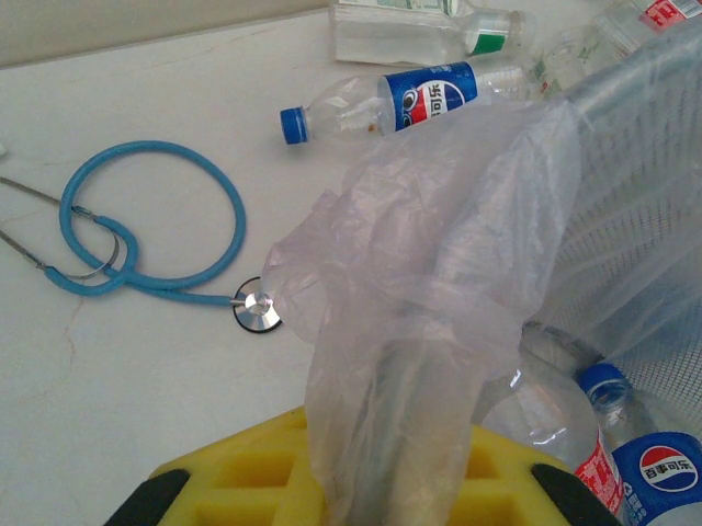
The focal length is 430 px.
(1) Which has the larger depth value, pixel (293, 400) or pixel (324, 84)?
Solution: pixel (324, 84)
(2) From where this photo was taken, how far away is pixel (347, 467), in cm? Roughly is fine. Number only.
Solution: 7
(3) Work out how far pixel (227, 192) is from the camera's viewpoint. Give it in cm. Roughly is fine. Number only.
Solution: 38
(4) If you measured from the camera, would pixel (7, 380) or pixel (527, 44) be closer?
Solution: pixel (7, 380)
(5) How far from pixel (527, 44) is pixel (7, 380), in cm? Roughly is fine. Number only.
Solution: 55
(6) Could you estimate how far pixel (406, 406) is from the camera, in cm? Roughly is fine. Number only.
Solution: 7
